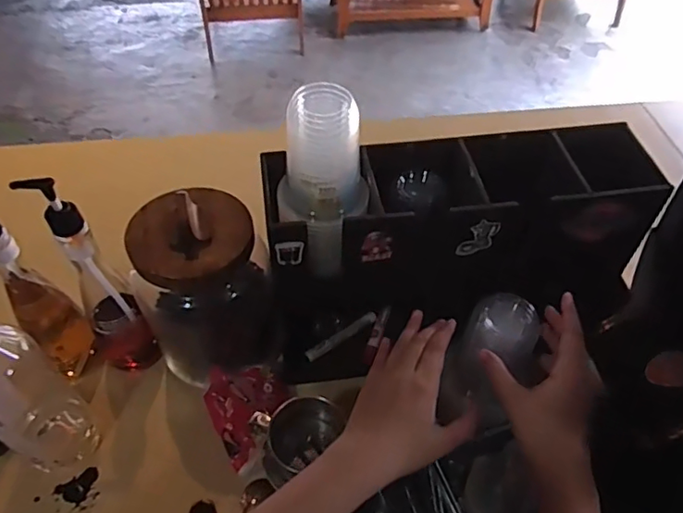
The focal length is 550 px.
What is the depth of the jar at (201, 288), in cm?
62.7
